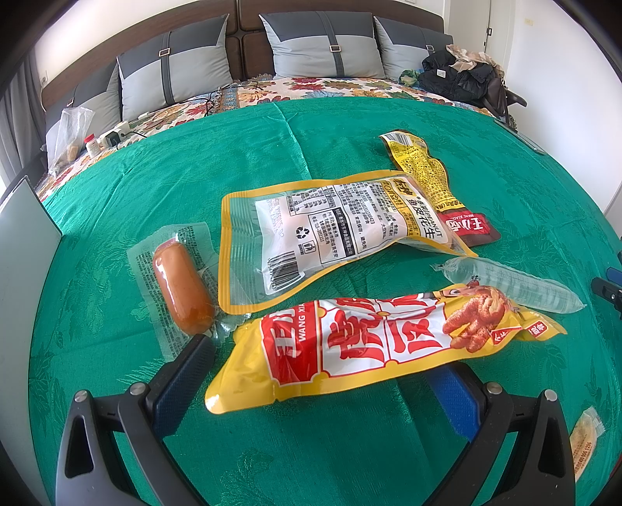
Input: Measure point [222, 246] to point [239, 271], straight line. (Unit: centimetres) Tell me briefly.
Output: Just about 2.0 centimeters.
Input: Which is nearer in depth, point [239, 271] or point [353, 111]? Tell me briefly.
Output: The closer one is point [239, 271].
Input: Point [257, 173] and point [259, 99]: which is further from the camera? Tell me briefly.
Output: The farther one is point [259, 99].
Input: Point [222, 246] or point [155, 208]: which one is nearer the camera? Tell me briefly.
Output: Point [222, 246] is in front.
